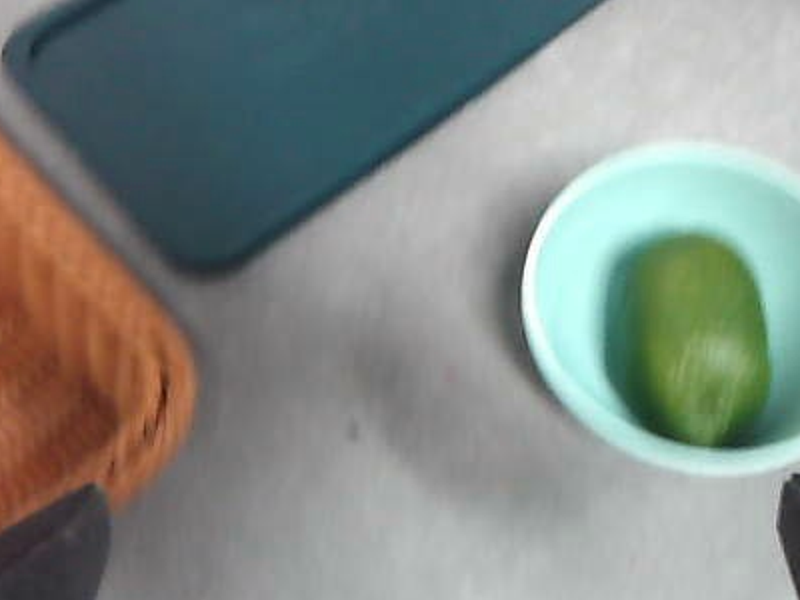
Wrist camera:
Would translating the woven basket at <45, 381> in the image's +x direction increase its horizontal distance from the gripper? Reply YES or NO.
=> NO
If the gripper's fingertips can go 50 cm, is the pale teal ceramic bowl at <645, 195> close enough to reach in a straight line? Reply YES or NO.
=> YES
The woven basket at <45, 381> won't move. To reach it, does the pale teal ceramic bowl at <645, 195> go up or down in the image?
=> down
